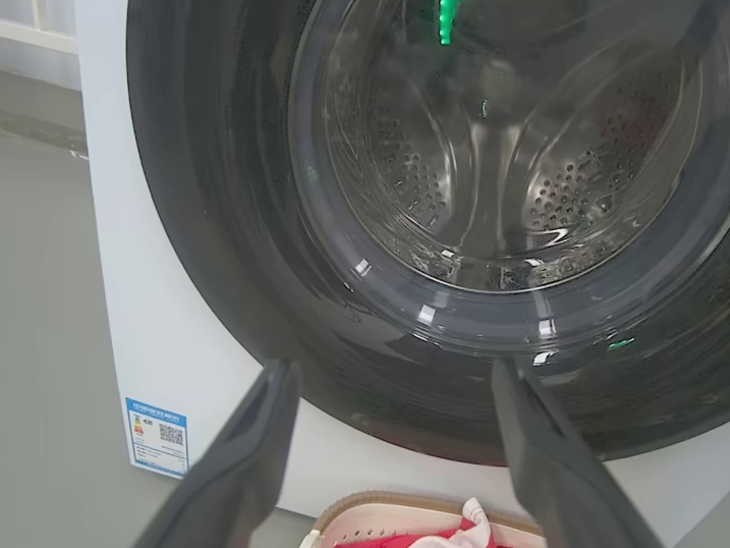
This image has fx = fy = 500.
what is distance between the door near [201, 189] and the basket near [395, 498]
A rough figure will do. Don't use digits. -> thirty-three centimetres
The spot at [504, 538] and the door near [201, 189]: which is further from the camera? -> the spot at [504, 538]
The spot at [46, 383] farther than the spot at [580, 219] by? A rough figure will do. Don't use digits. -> thirty-three centimetres
